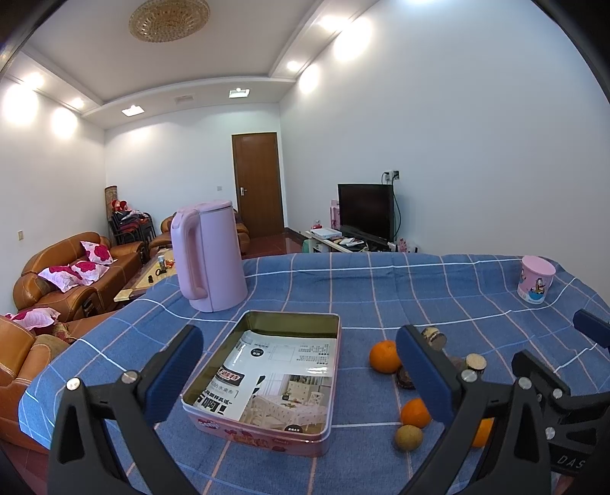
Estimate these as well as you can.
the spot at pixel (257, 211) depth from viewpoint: 4.34 m.
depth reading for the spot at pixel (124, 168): 3.17 m.
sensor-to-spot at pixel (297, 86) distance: 2.89 m.
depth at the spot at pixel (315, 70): 2.31 m.
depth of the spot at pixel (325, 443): 0.16 m.
